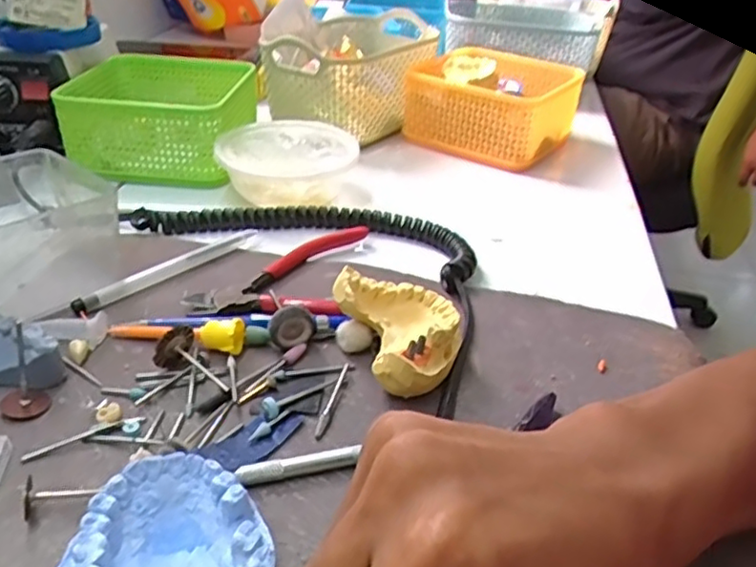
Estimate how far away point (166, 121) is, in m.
0.522
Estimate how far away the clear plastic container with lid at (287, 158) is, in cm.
50.3
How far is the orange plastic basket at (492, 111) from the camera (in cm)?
63.1
